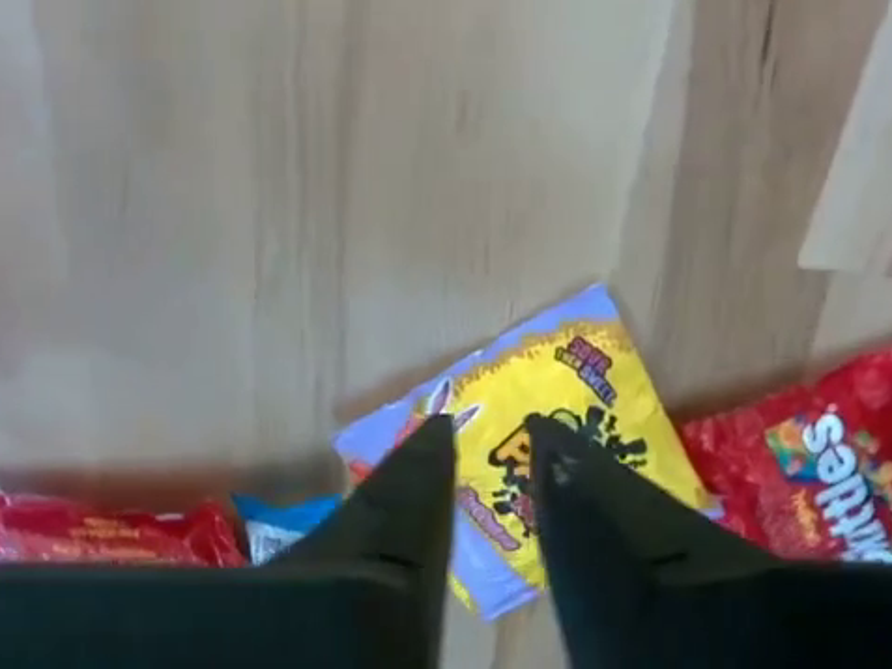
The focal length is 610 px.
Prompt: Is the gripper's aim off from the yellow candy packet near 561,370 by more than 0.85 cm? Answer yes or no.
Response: Yes

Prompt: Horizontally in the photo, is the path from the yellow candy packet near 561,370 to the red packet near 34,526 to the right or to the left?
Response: left

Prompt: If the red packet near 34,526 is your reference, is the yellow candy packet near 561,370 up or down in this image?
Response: up

